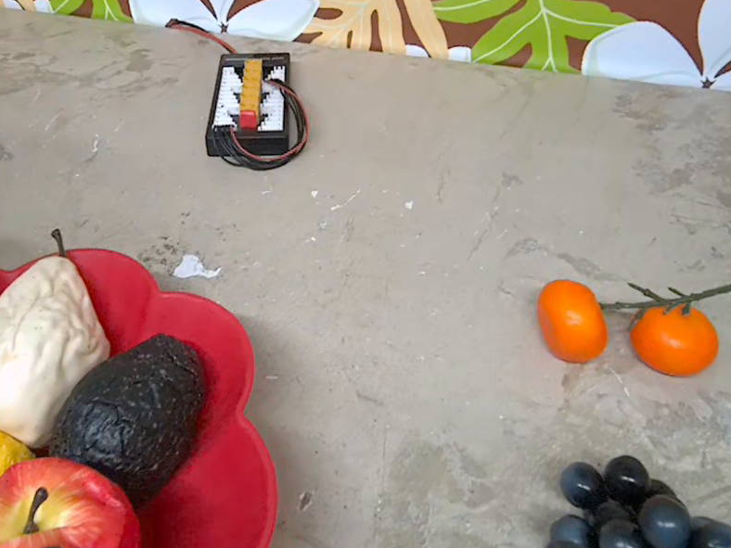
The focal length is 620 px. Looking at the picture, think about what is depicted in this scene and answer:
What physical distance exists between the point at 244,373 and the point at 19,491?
104mm

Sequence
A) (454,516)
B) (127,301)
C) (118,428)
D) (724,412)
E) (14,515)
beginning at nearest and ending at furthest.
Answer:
1. (14,515)
2. (118,428)
3. (454,516)
4. (127,301)
5. (724,412)

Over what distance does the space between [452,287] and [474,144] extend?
162 mm

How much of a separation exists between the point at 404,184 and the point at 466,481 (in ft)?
0.751

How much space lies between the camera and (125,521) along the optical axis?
23.5 cm

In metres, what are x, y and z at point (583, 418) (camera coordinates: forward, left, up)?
(0.355, -0.114, -0.071)

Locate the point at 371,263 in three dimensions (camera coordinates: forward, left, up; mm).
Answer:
(425, -2, 8)

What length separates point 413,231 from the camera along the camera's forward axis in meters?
0.449

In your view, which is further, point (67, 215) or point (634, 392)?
point (67, 215)

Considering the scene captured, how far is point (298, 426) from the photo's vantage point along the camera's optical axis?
338mm

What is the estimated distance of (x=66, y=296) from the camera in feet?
1.007

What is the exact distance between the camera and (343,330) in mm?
384

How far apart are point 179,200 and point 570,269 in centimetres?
28.0

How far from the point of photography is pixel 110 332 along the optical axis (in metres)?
0.344

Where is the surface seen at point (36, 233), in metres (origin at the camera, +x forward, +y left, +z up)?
(0.427, 0.237, 0.028)

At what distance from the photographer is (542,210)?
47.3cm

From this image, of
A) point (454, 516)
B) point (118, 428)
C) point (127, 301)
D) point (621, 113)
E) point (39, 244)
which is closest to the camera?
point (118, 428)

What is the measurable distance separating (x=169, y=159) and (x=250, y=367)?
10.07 inches

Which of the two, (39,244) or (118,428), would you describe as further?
(39,244)

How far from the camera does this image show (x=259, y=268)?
415 millimetres

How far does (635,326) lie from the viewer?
0.374 meters

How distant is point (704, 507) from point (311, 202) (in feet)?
0.946

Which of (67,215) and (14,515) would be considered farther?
(67,215)
